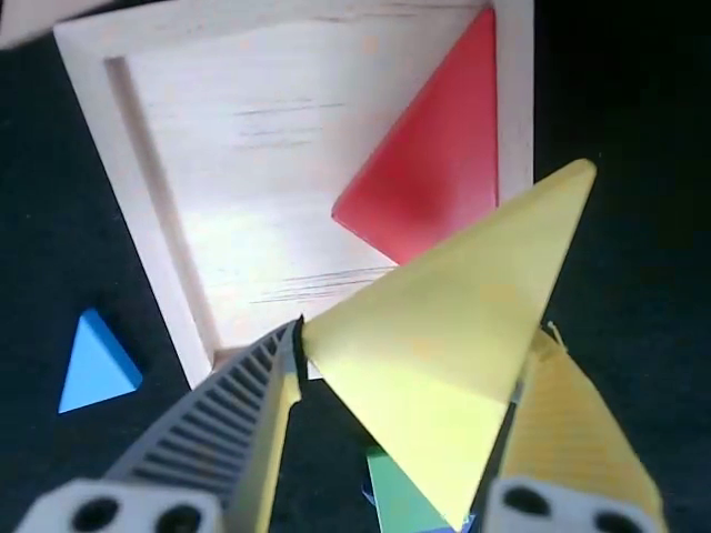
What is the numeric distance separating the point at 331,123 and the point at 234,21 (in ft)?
0.12

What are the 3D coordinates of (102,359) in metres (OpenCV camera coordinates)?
(-0.084, 0.035, 0.178)

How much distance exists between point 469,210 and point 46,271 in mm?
139

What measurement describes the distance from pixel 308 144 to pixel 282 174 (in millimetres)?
12

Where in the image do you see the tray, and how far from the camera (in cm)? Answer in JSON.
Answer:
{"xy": [146, 189], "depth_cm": 15.3}

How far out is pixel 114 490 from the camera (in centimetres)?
7.2

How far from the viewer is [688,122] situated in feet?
0.46

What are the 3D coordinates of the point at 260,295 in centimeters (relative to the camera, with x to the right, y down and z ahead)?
(-2.8, 1.2, 16.8)

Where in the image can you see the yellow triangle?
[444,368]

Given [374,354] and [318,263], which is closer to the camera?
[374,354]

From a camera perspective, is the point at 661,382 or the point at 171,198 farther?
the point at 661,382

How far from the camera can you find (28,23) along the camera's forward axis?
134mm

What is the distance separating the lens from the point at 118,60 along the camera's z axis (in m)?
0.14

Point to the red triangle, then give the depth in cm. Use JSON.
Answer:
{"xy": [439, 167], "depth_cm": 14.4}

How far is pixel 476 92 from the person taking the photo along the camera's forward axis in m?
0.13

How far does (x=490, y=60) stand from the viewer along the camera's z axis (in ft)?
0.43

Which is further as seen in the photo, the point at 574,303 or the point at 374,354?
the point at 574,303

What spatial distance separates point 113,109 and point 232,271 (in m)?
0.06

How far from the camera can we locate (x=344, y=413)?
19.3 centimetres

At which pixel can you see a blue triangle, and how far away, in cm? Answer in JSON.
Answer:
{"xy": [98, 360], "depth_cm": 17.8}

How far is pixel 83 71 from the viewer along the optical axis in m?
0.14
